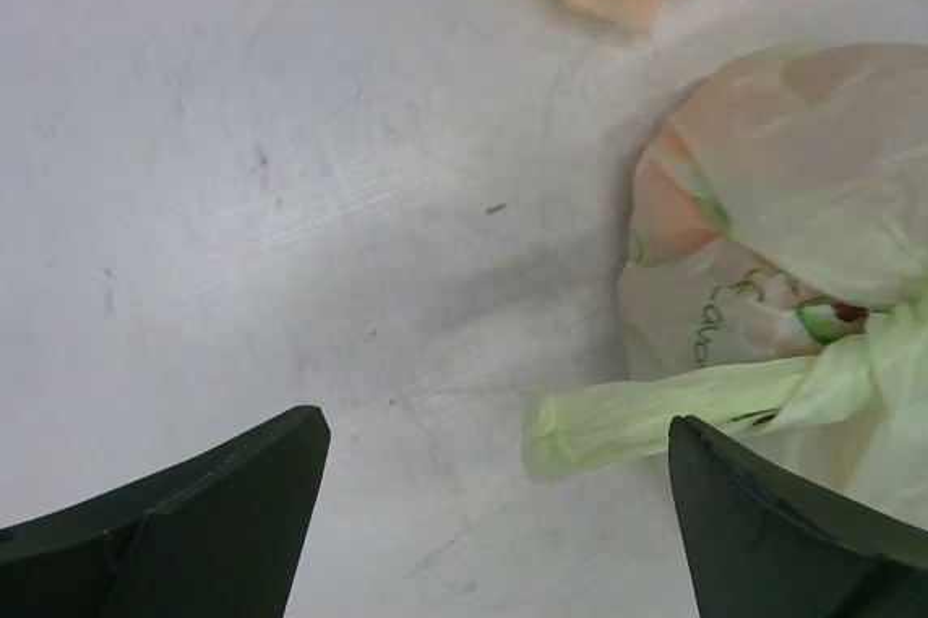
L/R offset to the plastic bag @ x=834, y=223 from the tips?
right by 13.2 centimetres
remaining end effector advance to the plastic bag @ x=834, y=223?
12.3 centimetres
